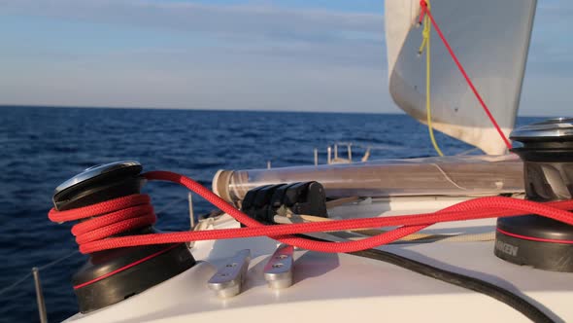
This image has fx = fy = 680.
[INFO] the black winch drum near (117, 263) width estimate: 6.0 inches.
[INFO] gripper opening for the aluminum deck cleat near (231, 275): 1.3 inches.
